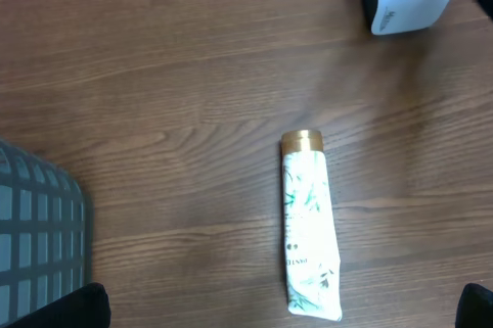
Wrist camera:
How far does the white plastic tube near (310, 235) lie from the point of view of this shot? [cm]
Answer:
36
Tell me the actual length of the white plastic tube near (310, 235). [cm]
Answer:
20
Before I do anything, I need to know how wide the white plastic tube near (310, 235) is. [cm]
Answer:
5
